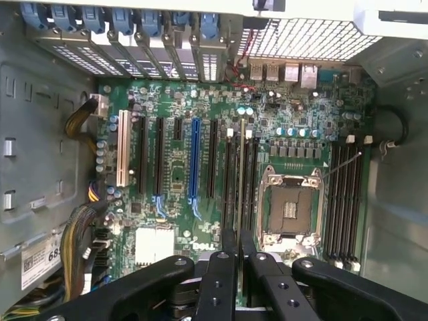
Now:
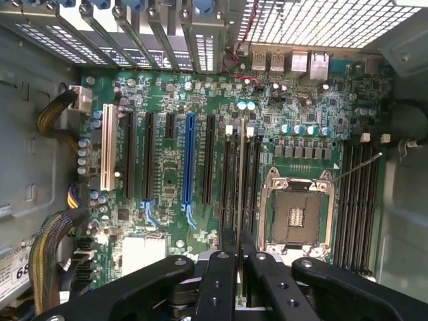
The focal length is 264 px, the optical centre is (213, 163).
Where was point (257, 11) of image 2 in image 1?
[255, 30]
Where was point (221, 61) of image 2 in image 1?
[222, 72]
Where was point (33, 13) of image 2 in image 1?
[70, 39]
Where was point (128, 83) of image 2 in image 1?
[140, 91]
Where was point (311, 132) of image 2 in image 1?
[303, 134]
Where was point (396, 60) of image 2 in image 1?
[374, 72]
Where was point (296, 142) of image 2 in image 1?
[290, 143]
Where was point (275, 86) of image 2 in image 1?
[271, 94]
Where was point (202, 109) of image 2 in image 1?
[206, 114]
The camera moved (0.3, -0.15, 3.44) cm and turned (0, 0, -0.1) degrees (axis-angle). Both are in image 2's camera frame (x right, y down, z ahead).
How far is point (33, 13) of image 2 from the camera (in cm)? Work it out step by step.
Same point in image 1: (70, 39)
Lens distortion: small
Corrected for the turn = (70, 39) rotated by (0, 0, 0.1) degrees = (70, 39)
Shift in x = 70 − 33 = 37 px
Pixels from centre = 70 − 213 = -143 px
Depth = (focal length × move right − pixels from centre × move ahead) ÷ shift = (264 × 0.3 − (-143) × 3.44) ÷ 37 = (79.2 − (-491.92)) ÷ 37 = 571.12 ÷ 37 = 15.4 cm
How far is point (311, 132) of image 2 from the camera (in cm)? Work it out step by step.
Same point in image 1: (303, 134)
Lens distortion: small
Corrected for the turn = (303, 134) rotated by (0, 0, 0.1) degrees = (303, 134)
Shift in x = 303 − 311 = -8 px, too small to triangulate
Depth ≈ 26.4 cm
